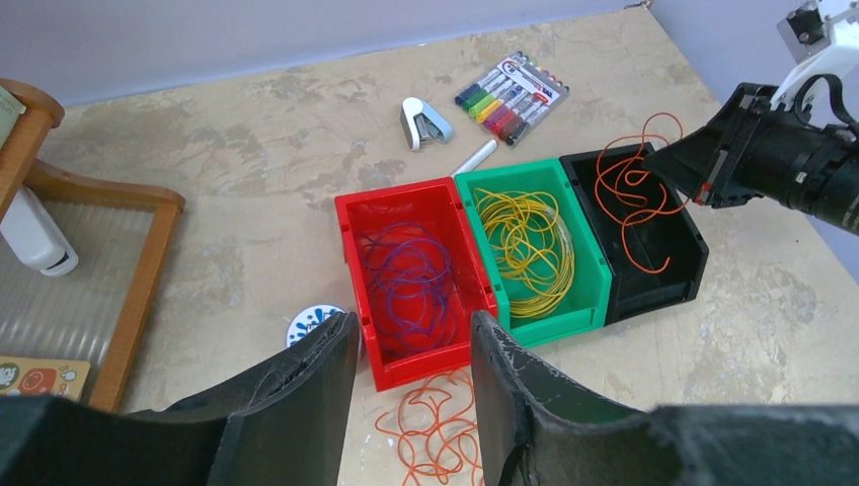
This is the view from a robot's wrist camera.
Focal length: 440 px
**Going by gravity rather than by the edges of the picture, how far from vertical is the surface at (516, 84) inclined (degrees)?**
88

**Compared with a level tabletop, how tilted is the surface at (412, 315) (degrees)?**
1

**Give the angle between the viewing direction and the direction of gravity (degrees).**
25

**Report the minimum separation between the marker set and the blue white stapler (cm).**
4.4

